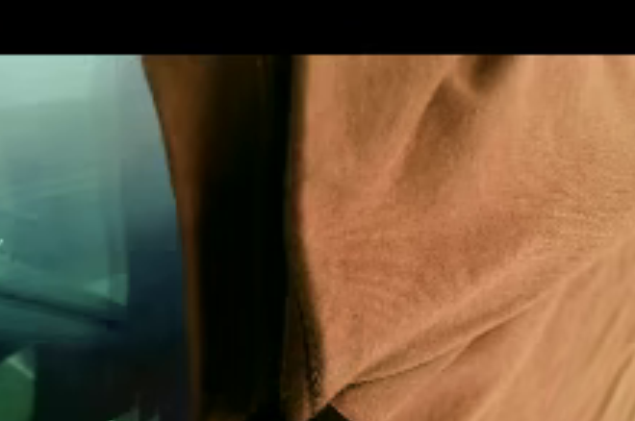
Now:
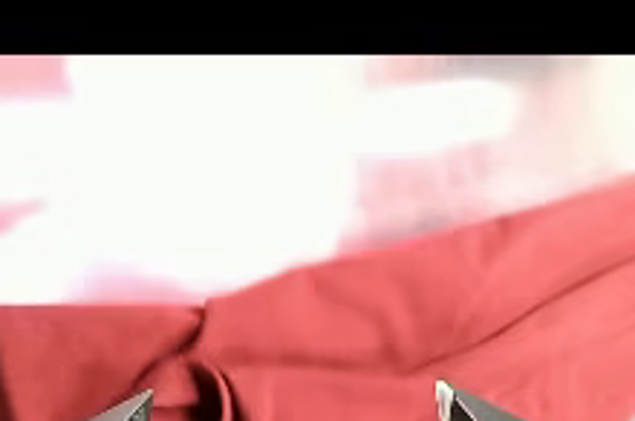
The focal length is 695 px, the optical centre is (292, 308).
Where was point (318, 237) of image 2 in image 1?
out of view
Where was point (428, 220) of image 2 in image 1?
out of view
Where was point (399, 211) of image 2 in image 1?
out of view
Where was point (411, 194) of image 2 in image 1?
out of view
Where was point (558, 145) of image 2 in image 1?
out of view
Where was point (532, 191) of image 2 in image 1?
out of view
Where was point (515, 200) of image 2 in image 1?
out of view
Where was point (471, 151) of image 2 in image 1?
out of view
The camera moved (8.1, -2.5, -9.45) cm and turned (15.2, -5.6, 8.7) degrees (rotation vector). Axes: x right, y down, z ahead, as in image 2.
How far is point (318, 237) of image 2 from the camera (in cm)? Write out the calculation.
Match in image 1: out of view, so can't triangulate
Depth ≈ 33.1 cm
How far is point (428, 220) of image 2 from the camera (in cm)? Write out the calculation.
Match in image 1: out of view, so can't triangulate
Depth ≈ 38.5 cm
